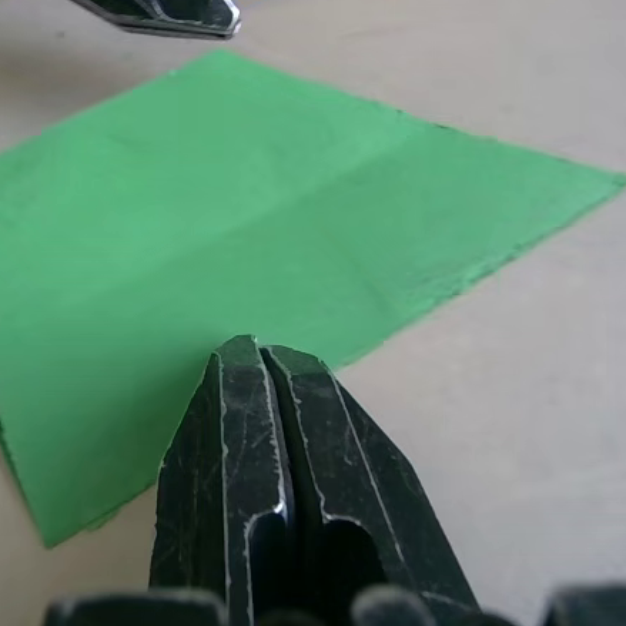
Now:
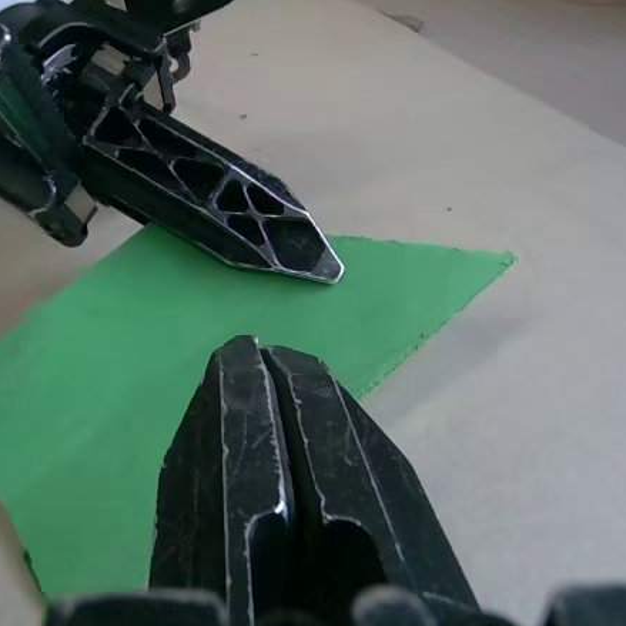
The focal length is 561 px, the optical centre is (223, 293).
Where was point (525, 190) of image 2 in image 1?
out of view
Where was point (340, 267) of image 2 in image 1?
moved
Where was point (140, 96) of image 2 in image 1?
moved
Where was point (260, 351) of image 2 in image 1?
on the gripper
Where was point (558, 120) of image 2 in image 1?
out of view
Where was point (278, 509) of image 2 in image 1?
on the gripper
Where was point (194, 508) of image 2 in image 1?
on the gripper
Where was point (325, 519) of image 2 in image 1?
on the gripper
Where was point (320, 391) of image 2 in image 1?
on the gripper
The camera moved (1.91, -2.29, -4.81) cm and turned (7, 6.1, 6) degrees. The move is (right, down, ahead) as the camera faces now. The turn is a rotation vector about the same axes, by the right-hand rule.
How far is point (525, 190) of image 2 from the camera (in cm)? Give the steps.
Match in image 1: out of view, so can't triangulate
Depth ≈ 22.4 cm
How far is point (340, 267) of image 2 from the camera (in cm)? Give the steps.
Match in image 1: it moved, so can't triangulate
Depth ≈ 15.4 cm
